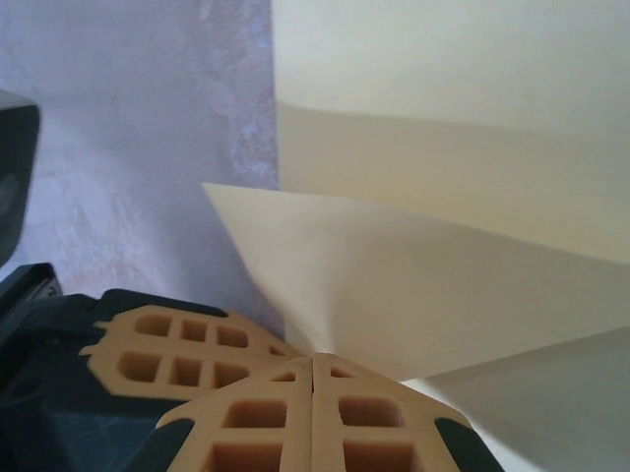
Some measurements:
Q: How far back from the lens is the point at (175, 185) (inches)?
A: roughly 6 inches
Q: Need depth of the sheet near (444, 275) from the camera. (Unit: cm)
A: roughly 8 centimetres
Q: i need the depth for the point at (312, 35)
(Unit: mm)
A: roughly 88 millimetres
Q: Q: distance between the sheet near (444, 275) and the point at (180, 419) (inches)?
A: roughly 2 inches
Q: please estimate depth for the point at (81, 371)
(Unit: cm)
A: roughly 9 centimetres
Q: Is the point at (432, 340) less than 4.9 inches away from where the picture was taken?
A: yes
